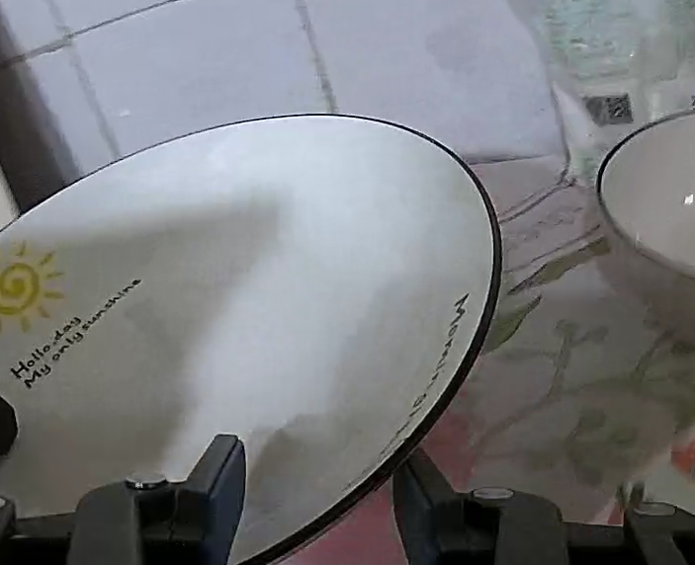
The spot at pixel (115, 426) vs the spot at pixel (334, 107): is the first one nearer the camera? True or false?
true
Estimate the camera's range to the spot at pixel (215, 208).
Around 24.4 centimetres.
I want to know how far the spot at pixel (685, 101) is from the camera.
The depth is 31.5 centimetres.
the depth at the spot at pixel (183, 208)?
24.7 centimetres.
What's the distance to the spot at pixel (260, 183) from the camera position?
Approximately 24.0 centimetres.
